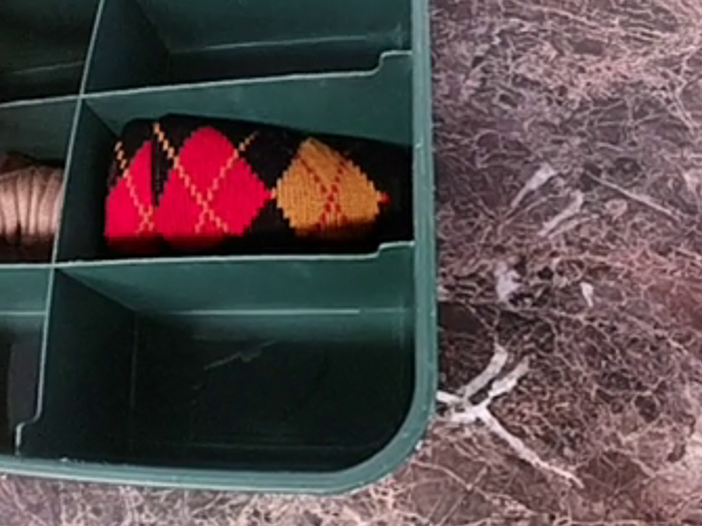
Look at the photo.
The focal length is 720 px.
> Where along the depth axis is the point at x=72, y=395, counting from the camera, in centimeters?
21.7
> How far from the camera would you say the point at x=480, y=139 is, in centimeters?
28.0
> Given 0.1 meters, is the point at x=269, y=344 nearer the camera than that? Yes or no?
no
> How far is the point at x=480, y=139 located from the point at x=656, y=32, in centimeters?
9.7
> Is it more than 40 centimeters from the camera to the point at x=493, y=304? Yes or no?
no
